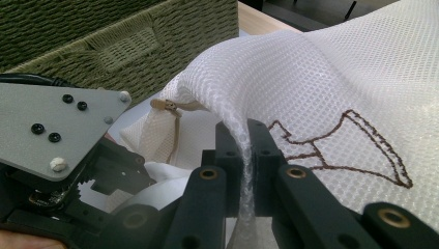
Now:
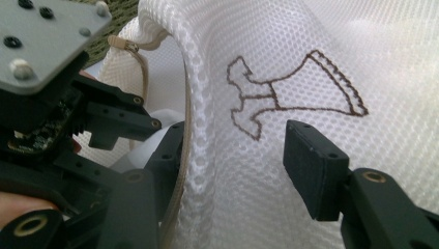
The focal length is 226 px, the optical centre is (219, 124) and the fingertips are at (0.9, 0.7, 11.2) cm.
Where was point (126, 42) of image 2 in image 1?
[166, 102]
